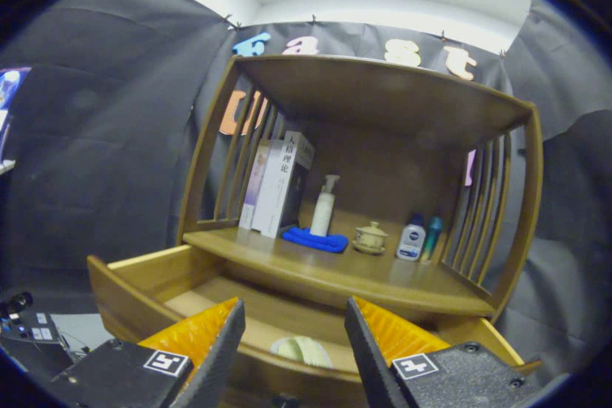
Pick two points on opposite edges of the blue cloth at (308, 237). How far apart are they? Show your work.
True size ≈ 14.5 cm
Opposite edges: (283, 232), (346, 246)
Apparent size = √((346 − 283)² + (246 − 232)²) = 65 px
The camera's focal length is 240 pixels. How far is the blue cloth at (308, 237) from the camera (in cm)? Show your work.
Distance = focal length × true size / apparent size = 240 × 14.5 / 65 = 53.5 cm
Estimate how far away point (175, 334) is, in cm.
8.7
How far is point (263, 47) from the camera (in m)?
1.14
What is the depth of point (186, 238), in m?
0.37
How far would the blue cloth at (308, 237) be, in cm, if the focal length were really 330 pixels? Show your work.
Distance = focal length × true size / apparent size = 330 × 14.5 / 65 = 73.6 cm
